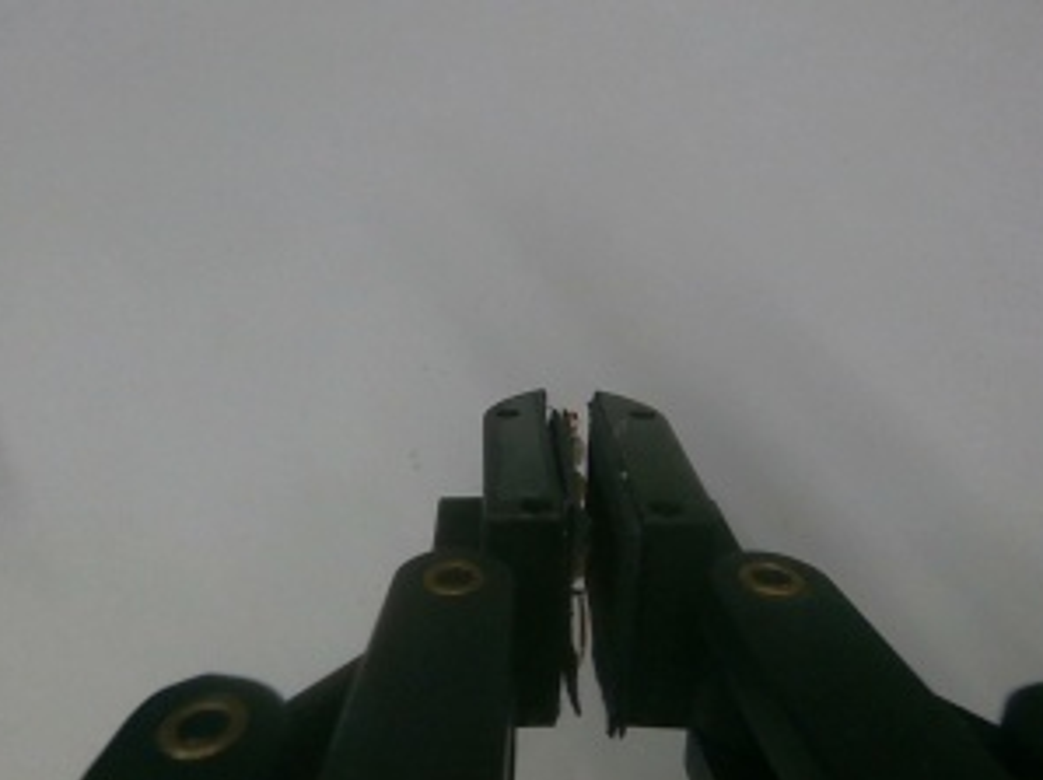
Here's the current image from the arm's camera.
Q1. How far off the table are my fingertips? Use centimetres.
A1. 6.0

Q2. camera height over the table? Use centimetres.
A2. 16.5

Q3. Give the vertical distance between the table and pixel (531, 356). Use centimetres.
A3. 0.0

